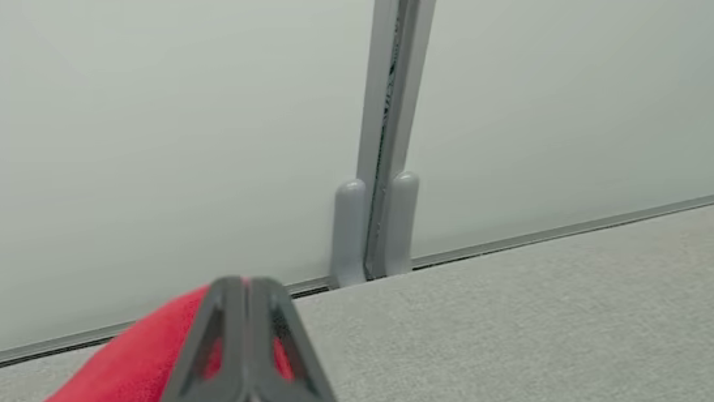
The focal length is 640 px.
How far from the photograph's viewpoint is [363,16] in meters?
0.69

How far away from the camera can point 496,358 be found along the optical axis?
438 mm

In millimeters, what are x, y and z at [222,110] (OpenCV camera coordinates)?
(-146, -98, 682)

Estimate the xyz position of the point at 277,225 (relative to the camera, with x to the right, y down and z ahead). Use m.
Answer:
(-0.103, 0.031, 0.813)

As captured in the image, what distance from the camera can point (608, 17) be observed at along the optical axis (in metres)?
0.82

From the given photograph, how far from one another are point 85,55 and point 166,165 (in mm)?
153

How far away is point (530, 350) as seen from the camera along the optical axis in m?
0.45

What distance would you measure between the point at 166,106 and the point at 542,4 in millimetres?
435

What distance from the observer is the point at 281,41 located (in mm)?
664

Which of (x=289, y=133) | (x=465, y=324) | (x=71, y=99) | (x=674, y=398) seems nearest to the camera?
(x=674, y=398)

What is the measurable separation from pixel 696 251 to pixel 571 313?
15.1 centimetres

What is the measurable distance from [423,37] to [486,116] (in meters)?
0.16

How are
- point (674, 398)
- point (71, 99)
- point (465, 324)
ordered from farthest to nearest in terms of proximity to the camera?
1. point (71, 99)
2. point (465, 324)
3. point (674, 398)

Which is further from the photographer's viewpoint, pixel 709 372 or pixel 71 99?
pixel 71 99

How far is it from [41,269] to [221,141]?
264mm

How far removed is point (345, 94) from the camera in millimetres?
736

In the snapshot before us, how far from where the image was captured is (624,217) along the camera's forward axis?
1086 millimetres

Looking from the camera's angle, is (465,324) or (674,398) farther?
(465,324)

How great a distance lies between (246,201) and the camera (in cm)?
76.9

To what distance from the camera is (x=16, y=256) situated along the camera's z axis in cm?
68.2

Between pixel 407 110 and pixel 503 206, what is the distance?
0.852 ft

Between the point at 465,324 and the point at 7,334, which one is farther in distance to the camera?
the point at 7,334

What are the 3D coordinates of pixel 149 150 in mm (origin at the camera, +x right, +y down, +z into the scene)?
(-225, -55, 674)
